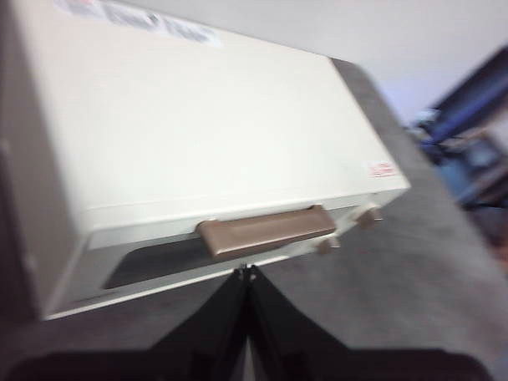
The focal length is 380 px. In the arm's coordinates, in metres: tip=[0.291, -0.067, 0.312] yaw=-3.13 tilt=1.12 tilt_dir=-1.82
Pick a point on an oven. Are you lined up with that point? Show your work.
Oven: pixel (207, 143)
Spot straight below the gripper: (159, 371)
Error right in the image ≈ 0.012 m
Error up in the image ≈ 0.168 m
Image right, in the arm's axes = (cos(yaw), sin(yaw)) = (cos(-3.13), sin(-3.13)) = (-1.000, -0.012)
Image up, in the arm's axes = (-sin(yaw), cos(yaw)) = (0.012, -1.000)
Move = error right × image right + error up × image up = 0.012 × (-1.000, -0.012) + 0.168 × (0.012, -1.000) = (-0.010, -0.168) m
New position = tip + move = (0.291, -0.067) + (-0.010, -0.168) = (0.281, -0.235) m
Length of the move = √((-0.010)² + (-0.168)²) = 0.168 m
Lined up (within 0.02 m)? 0.168 ≥ 0.02, so no
